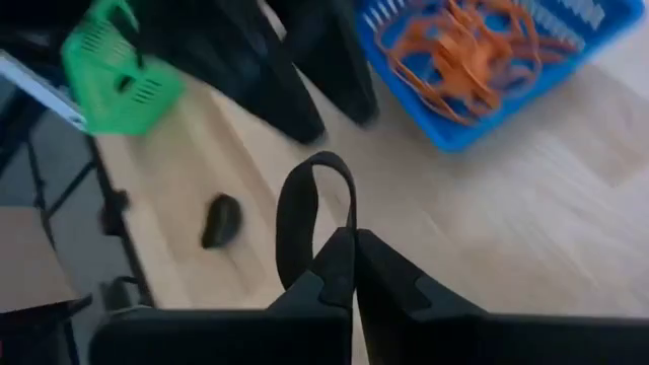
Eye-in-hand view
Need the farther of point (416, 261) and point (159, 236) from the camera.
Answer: point (159, 236)
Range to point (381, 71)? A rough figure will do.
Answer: approximately 21 cm
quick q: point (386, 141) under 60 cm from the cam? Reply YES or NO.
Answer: YES
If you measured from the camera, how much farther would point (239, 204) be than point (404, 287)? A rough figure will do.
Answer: approximately 25 cm
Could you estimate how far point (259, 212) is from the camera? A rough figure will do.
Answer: approximately 31 cm
